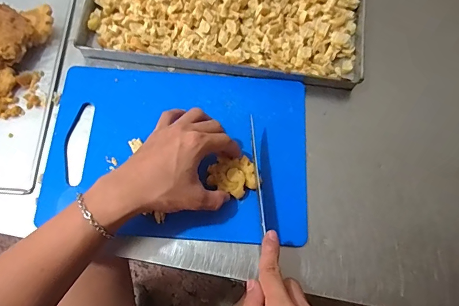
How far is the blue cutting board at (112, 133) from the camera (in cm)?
48.1
